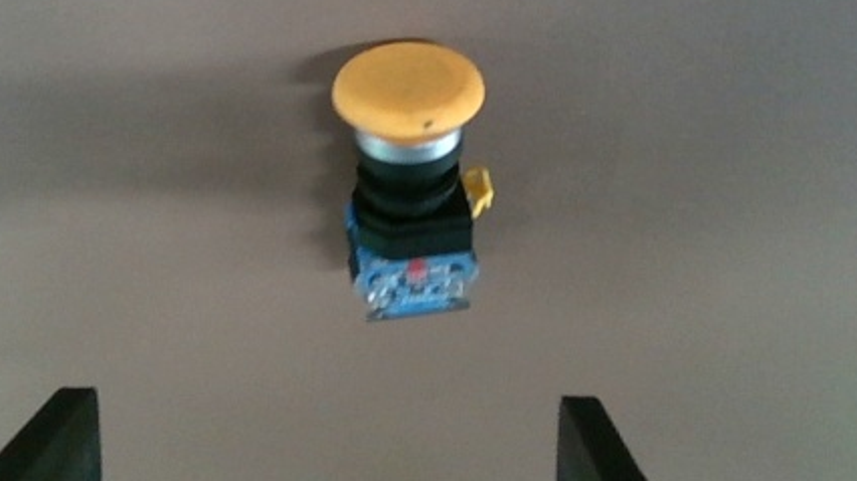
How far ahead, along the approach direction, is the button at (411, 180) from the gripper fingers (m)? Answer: 0.042 m
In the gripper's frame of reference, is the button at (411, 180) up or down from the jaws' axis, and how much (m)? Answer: Up: 0.049 m
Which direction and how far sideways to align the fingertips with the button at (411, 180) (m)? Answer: Right: 0.019 m
